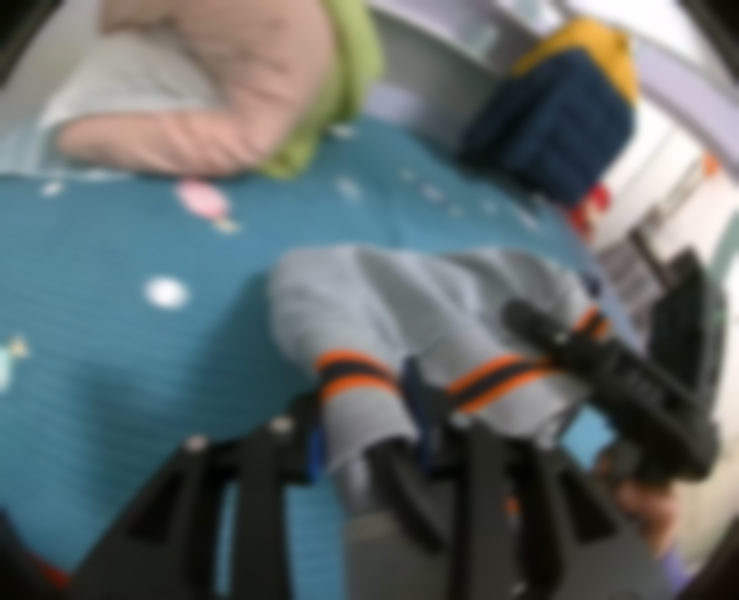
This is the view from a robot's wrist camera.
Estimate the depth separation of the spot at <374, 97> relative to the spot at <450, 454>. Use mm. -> 756
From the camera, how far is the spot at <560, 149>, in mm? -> 698
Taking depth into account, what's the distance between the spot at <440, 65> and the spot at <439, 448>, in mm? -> 1106
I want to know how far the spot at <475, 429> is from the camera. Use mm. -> 70
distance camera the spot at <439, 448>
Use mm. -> 67
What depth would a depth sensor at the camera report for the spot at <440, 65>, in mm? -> 725
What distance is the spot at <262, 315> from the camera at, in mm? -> 286
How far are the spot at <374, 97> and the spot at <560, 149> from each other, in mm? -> 669
